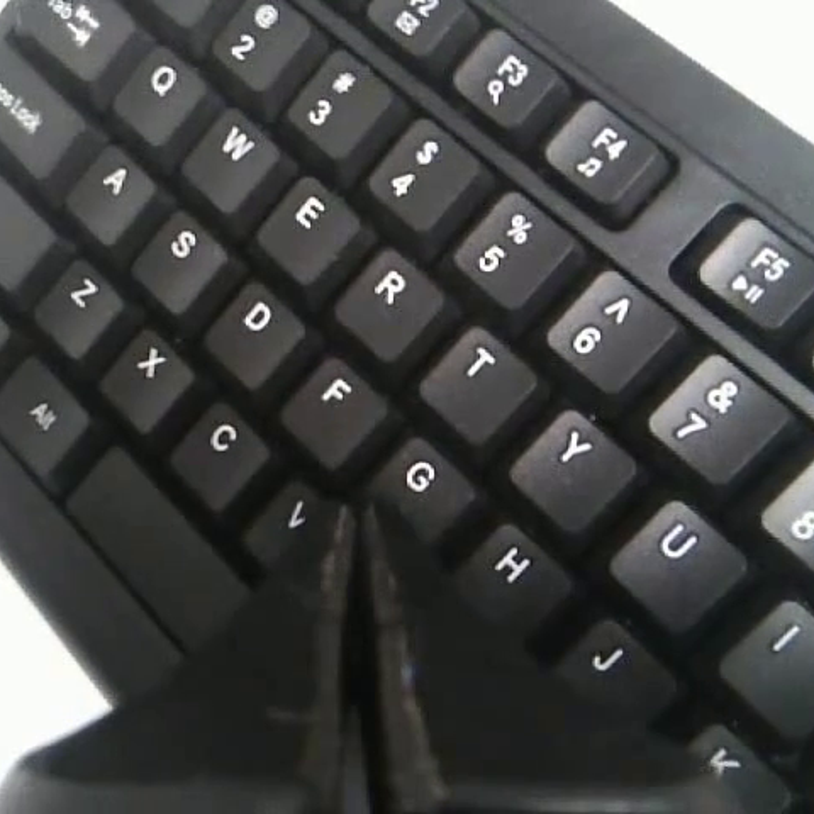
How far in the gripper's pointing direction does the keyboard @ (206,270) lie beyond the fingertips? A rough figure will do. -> ~0.04 m
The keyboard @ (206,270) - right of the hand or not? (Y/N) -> N
